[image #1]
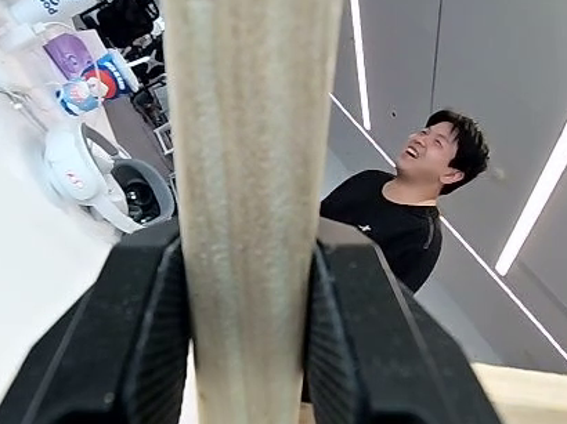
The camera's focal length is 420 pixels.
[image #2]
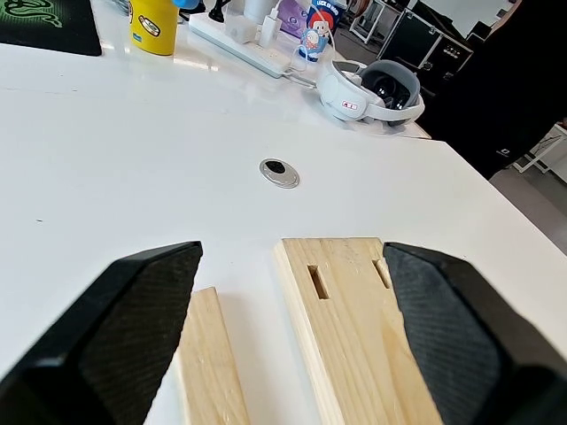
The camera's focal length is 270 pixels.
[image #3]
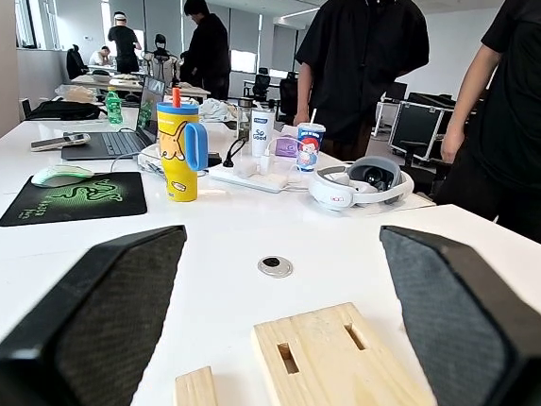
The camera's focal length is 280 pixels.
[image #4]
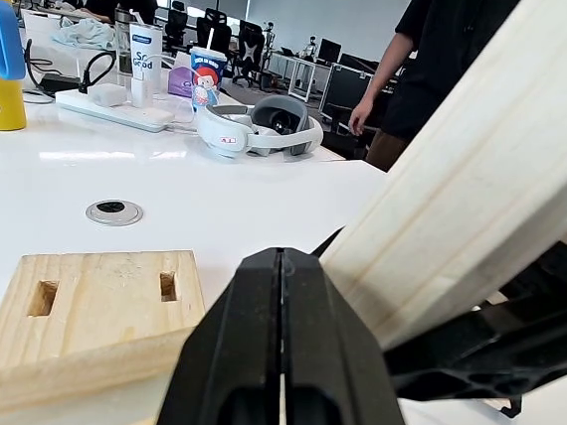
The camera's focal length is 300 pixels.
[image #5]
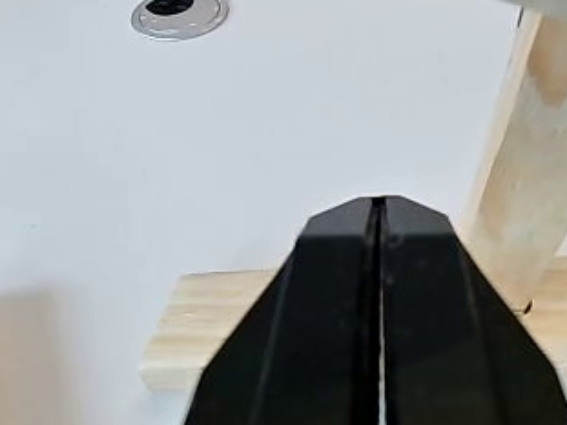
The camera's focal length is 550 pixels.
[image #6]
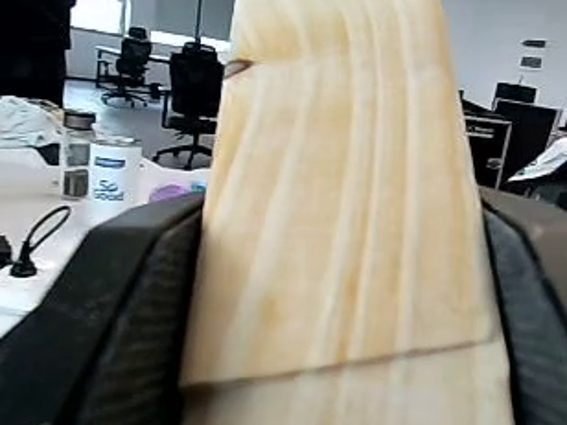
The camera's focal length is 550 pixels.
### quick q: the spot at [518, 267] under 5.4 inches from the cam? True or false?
true

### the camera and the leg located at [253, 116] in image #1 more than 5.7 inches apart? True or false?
false

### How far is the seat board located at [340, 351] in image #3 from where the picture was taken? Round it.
approximately 10 inches

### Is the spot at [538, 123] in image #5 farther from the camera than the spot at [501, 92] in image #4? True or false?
true

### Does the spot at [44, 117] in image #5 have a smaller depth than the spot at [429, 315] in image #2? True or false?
false

